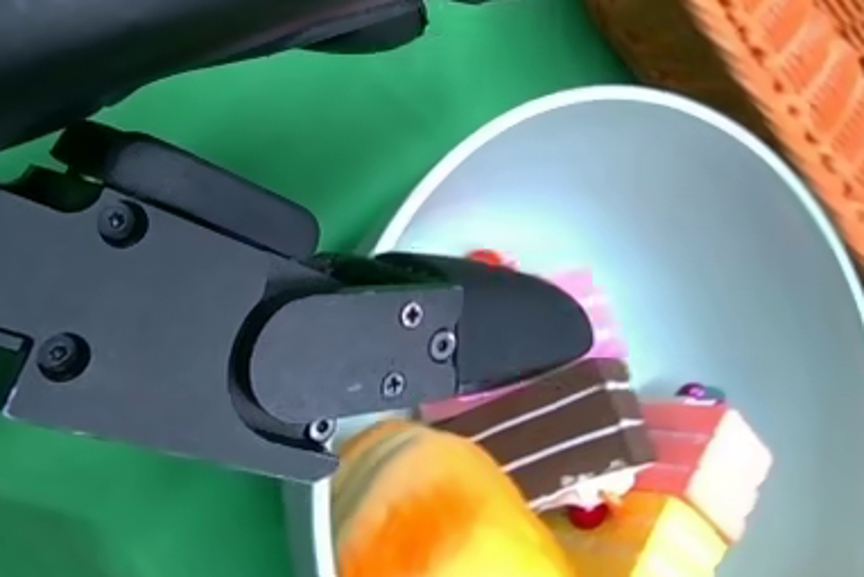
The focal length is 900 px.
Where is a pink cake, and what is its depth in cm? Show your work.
Pixel: (713, 462)
Edges: (647, 426), (759, 490)
Apparent span = sqrt((759 - 647)^2 + (490 - 426)^2) = 129 px
Real span: about 4.0 cm
Depth = focal length * real span / apparent span = 900 * 4.0 / 129 = 27.9 cm
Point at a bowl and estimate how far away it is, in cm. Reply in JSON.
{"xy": [636, 188], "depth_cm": 29.6}
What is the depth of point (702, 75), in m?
0.335
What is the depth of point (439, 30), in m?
0.336
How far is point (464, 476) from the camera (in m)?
0.198
